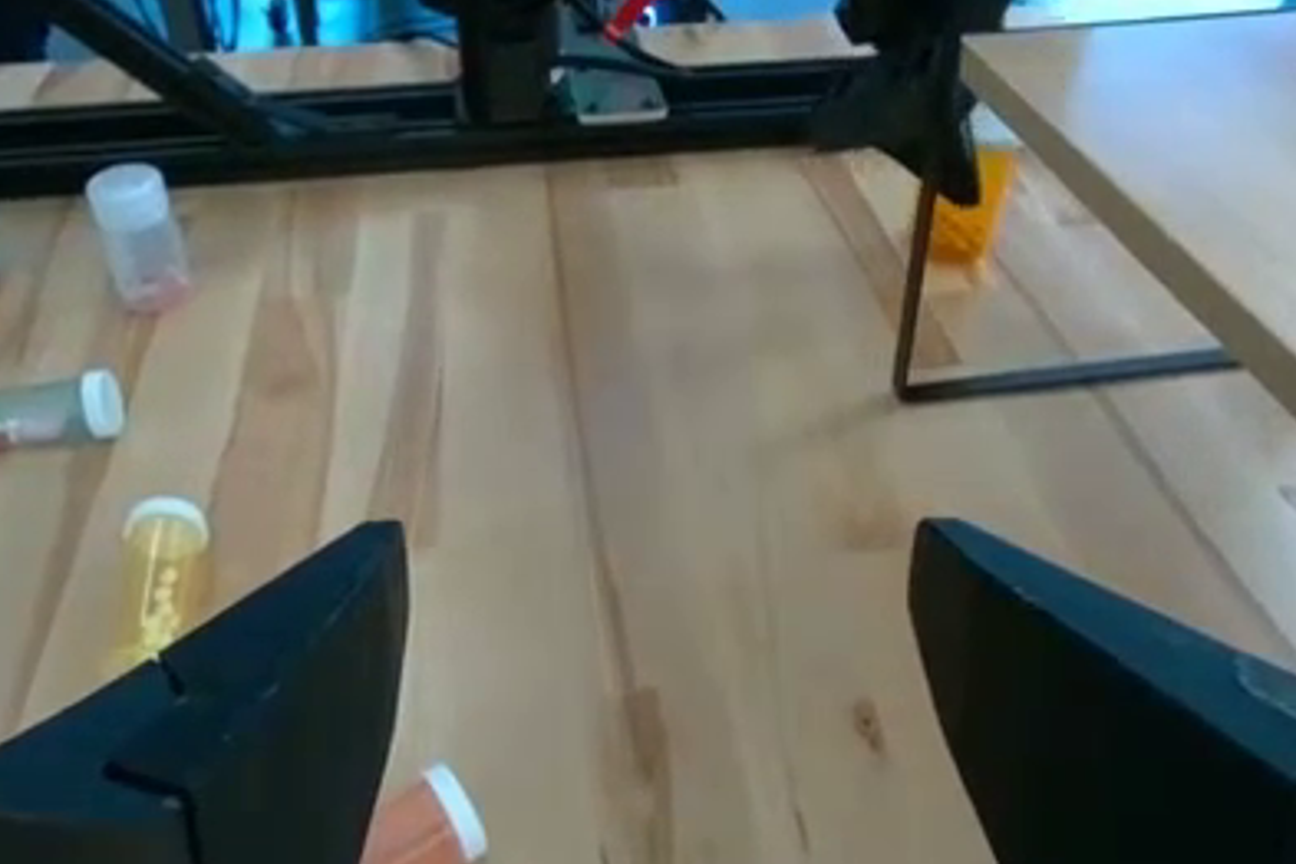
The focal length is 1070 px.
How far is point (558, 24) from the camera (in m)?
0.563
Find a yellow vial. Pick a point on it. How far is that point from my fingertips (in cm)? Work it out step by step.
Where the fingertips would meet: pixel (686, 572), depth ≈ 10.9 cm
Yellow vial: pixel (169, 529), depth ≈ 35.5 cm
Forward = object depth − fingertip depth = 35.5 − 10.9 = 24.6 cm
Right of the fingertips ≈ -14.9 cm
Down from the fingertips ≈ 2.8 cm
Distance = √(forward² + right² + down²) = √(24.6² + (-14.9)² + 2.8²) = 28.9 cm
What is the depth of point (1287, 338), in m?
0.223
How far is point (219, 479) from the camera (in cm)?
40.4
